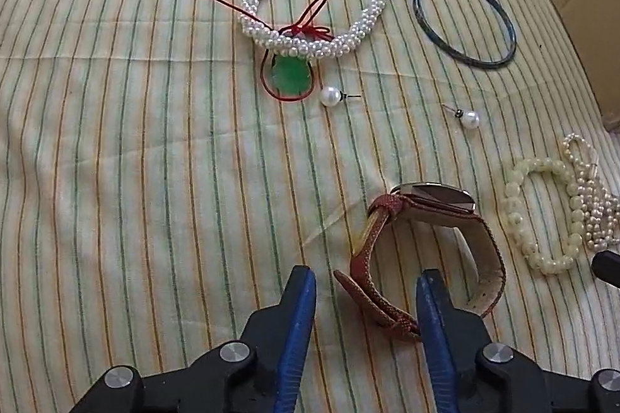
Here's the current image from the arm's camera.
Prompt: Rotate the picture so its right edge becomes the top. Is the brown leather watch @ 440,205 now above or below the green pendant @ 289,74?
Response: Above.

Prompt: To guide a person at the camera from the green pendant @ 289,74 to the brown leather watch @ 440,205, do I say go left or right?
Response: Right.

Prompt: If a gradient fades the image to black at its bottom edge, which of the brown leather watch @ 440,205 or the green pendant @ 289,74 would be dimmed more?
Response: The brown leather watch.

